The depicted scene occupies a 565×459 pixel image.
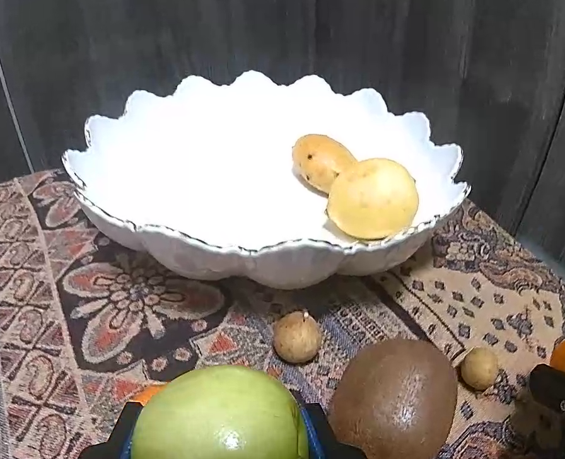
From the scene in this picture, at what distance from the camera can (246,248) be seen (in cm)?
17.5

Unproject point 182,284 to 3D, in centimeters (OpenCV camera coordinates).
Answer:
(-6.3, 3.4, 23.9)

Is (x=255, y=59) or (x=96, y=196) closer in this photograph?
(x=96, y=196)

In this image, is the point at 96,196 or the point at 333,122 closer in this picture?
the point at 96,196

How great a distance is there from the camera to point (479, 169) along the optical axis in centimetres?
41.7

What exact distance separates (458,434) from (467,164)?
34.7 centimetres

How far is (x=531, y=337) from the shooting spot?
214 mm

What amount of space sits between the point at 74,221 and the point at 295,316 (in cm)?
20.4

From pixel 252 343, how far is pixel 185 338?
0.124 ft

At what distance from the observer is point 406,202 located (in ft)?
0.788

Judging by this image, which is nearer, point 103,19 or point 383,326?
point 383,326

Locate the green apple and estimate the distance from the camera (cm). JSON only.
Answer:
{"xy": [221, 453], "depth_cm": 7.0}

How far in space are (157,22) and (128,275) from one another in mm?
352

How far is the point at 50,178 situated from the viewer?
1.117 feet

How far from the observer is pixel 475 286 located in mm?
250

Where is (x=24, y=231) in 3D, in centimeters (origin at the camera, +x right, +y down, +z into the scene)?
(-21.4, -0.8, 27.5)

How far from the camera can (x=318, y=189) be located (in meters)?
0.310

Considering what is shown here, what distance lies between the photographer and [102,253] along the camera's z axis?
256 millimetres
